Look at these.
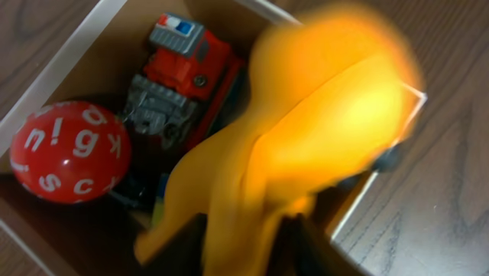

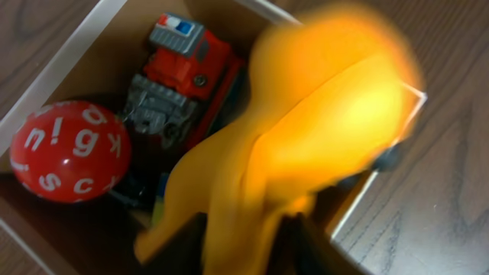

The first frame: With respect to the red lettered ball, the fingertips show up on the right side of the frame.
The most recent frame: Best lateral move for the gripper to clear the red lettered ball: right.
